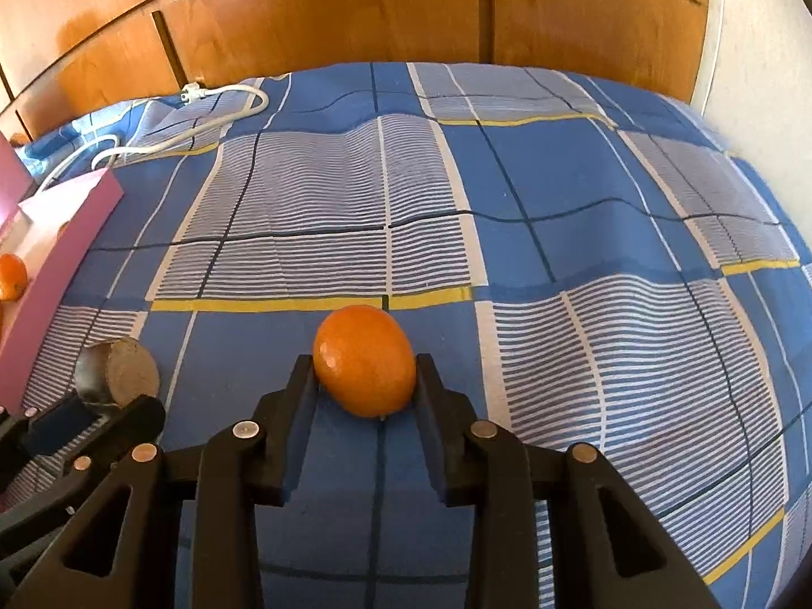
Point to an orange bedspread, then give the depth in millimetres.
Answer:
I can't spot any orange bedspread.
